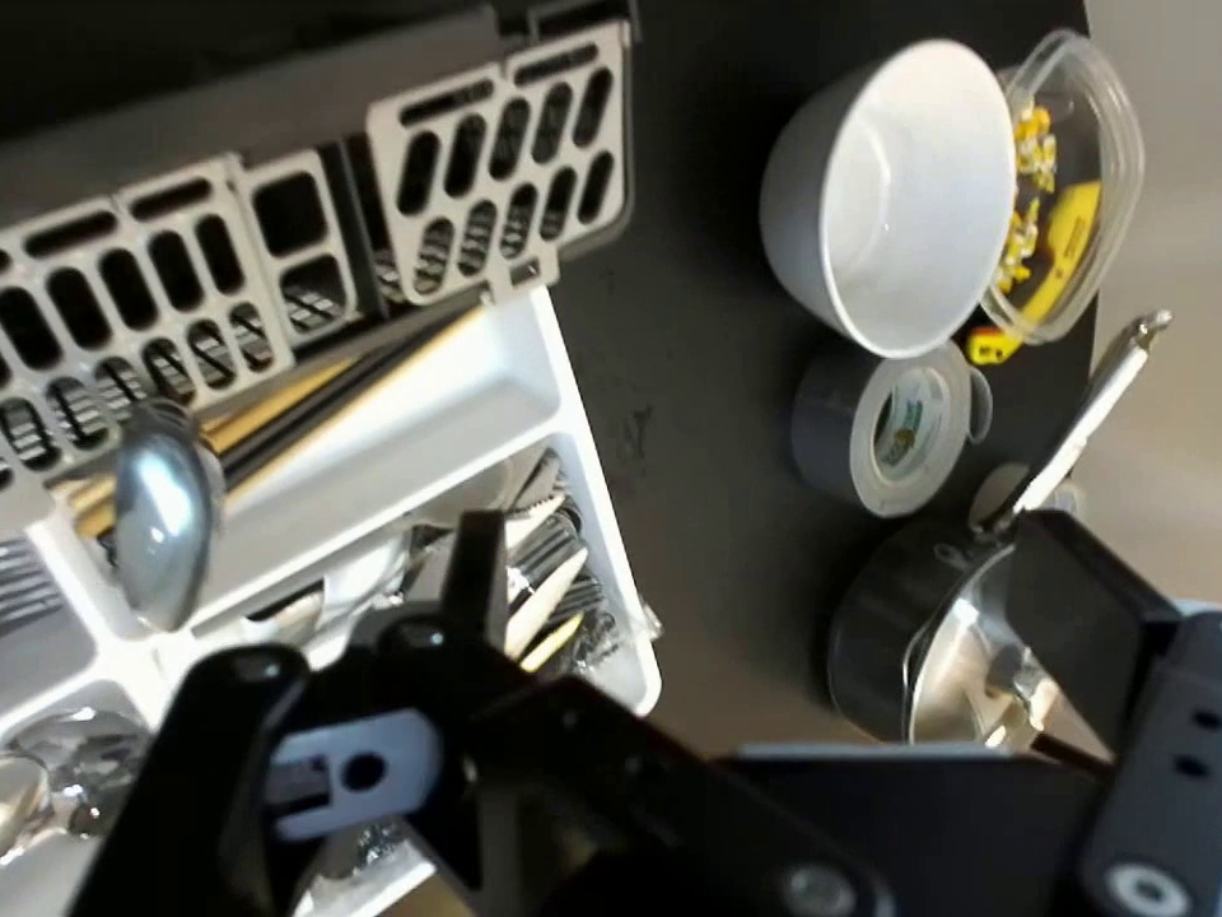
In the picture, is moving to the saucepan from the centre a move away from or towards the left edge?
away from

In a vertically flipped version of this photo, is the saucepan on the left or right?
right

